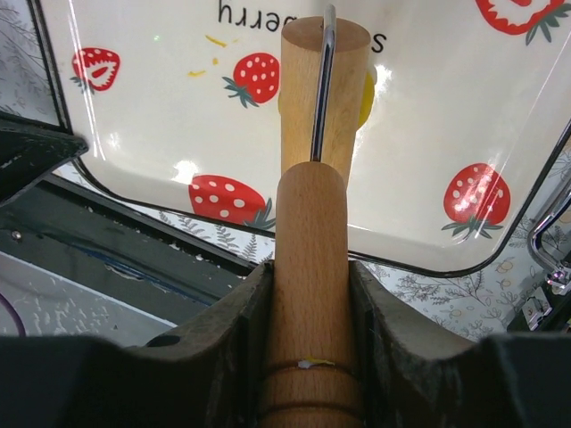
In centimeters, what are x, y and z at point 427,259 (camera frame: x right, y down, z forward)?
(12.2, 3.9, 32.2)

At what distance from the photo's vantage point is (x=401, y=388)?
6.4cm

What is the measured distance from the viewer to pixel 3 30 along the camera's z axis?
298 millimetres

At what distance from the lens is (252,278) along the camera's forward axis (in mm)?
120

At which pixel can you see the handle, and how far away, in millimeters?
(312,232), 132 millimeters

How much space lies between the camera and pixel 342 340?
10.9 cm

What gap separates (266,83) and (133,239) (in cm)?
22.1

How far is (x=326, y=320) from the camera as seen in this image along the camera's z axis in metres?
0.111

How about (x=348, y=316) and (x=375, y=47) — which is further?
(x=375, y=47)

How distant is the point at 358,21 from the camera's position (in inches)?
9.12

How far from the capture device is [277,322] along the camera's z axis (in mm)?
116

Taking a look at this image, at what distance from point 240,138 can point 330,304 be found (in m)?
0.208

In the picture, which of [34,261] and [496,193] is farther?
[34,261]

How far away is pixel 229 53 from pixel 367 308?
8.62 inches

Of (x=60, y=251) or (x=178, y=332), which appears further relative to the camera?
(x=60, y=251)

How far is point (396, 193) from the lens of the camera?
0.294 meters

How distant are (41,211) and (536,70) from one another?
444mm

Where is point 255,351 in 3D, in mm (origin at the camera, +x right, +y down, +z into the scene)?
(-8, 39, 108)
